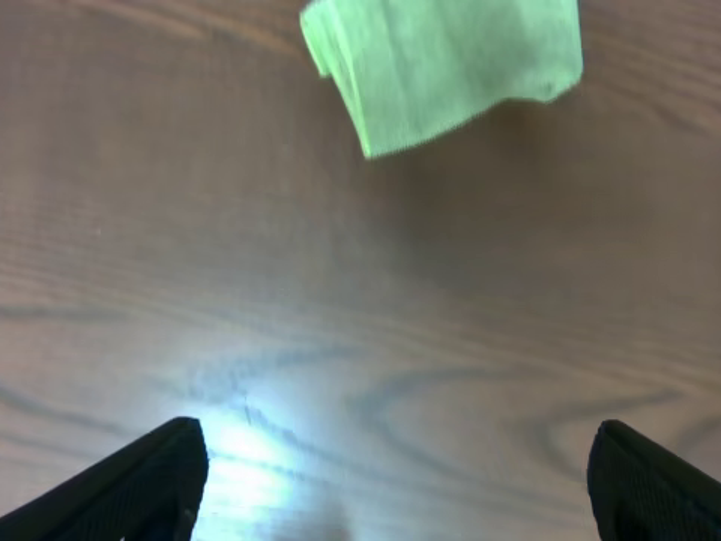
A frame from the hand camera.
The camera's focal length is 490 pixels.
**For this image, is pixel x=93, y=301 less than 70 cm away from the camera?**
Yes

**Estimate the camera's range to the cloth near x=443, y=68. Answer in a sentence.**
It's 30.3 cm away.

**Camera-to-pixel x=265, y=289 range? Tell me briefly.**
Maybe 30.8 cm.

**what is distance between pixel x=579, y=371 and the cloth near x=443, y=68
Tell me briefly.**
approx 21.4 cm

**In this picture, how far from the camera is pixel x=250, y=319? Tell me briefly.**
About 30.7 cm.

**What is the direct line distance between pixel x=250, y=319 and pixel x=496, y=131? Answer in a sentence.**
I get 19.9 cm.

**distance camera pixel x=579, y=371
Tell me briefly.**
Estimated at 31.0 cm.

